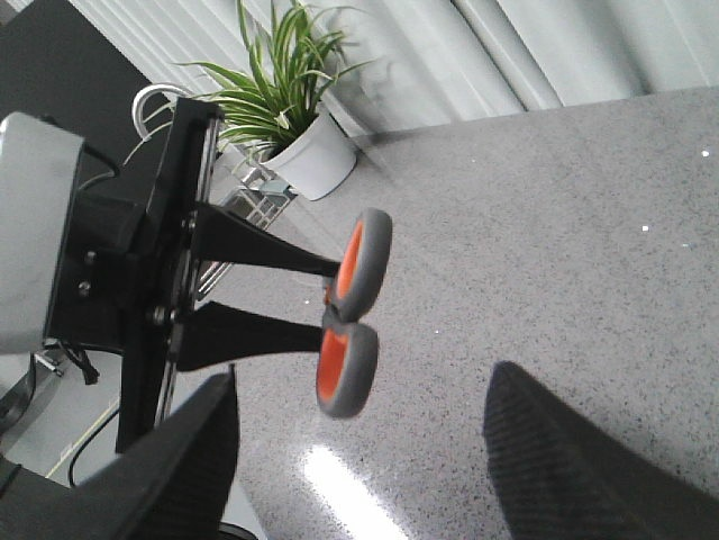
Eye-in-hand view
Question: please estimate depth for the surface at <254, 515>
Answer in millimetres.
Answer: roughly 584 millimeters

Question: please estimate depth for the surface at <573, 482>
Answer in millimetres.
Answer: roughly 73 millimeters

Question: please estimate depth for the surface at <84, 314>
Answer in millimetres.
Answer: roughly 225 millimeters

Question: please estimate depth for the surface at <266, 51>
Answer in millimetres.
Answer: roughly 1141 millimeters

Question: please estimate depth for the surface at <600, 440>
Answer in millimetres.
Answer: roughly 82 millimeters

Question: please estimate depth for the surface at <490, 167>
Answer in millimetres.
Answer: roughly 766 millimeters

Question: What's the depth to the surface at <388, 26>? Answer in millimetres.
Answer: roughly 874 millimeters

